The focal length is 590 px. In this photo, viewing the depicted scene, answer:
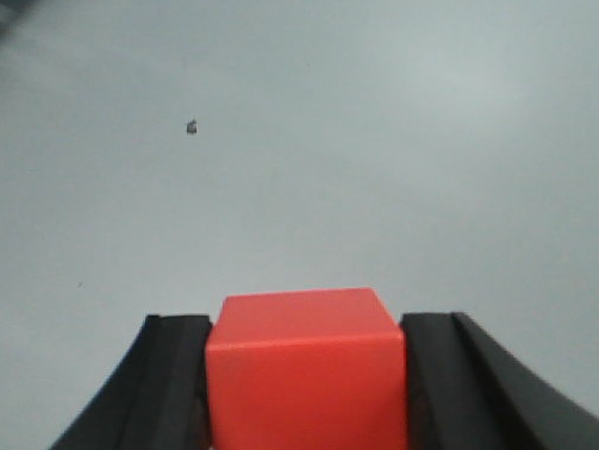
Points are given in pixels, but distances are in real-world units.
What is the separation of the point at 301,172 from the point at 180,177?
21.0 centimetres

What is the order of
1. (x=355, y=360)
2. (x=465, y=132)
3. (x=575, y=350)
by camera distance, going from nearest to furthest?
(x=355, y=360)
(x=465, y=132)
(x=575, y=350)

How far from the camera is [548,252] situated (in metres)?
1.555

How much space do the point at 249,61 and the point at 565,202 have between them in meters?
1.017

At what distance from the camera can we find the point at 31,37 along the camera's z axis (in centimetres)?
102.4

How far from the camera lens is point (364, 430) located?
10.3cm

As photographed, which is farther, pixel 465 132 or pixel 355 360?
pixel 465 132

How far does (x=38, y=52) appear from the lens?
102.2 centimetres

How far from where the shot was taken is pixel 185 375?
0.094 metres

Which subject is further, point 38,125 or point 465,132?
point 465,132

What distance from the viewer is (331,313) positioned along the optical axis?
11.1cm

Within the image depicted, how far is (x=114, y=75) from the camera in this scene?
102.0 centimetres

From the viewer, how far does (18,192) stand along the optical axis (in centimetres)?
100.6

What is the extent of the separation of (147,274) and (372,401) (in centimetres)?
92.9

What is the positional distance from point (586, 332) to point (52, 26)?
137.5cm

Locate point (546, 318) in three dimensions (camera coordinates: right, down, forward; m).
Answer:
(0.618, 0.234, 1.496)

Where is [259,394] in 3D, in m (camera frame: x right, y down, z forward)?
(-0.007, 0.028, 0.100)

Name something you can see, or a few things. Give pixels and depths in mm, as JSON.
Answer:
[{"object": "red cube", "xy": [306, 399], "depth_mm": 100}]
